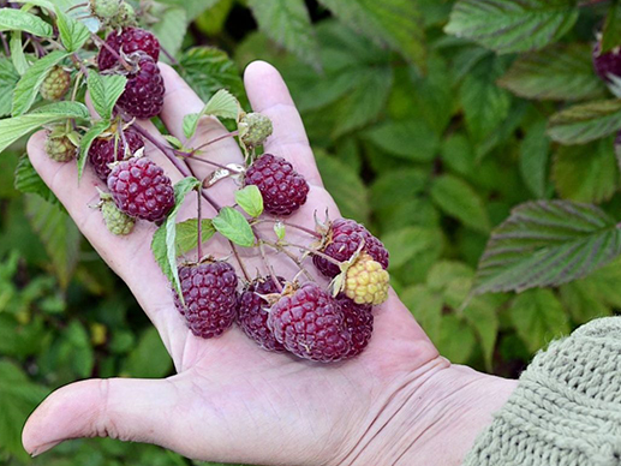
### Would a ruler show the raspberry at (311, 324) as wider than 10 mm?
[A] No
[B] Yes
B

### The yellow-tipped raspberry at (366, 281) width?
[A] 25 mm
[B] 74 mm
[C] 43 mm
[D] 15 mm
D

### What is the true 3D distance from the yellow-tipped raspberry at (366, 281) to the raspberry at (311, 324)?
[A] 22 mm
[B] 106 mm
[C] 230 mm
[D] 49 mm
A

